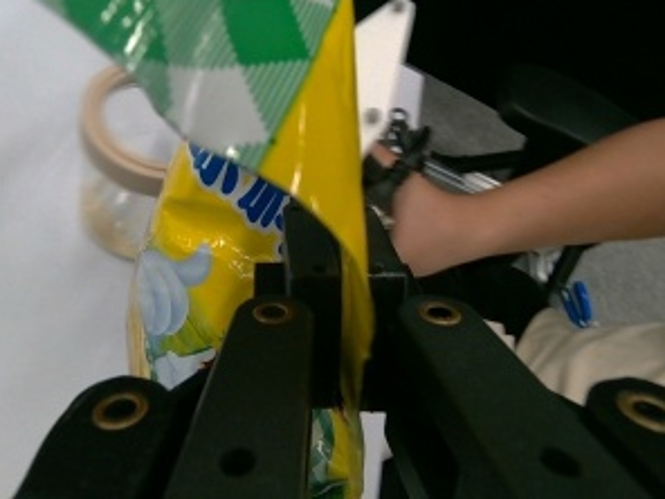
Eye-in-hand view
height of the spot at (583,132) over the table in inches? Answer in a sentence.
It's 3.1 inches up.
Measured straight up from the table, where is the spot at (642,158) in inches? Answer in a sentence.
It's 5.3 inches up.
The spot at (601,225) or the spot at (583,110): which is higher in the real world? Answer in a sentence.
The spot at (601,225) is higher.
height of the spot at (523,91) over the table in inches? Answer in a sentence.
It's 2.9 inches up.
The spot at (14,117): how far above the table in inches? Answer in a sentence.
Its height is 0.0 inches.
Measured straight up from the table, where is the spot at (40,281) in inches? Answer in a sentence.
Its height is 0.0 inches.
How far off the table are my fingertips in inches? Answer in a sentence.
The tips are 7.7 inches up.
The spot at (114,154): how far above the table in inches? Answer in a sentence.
Its height is 3.6 inches.
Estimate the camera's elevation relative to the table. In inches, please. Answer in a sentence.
It's 11.1 inches up.
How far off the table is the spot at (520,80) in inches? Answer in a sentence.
It's 2.9 inches up.
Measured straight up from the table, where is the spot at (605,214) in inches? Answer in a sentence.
Its height is 4.2 inches.
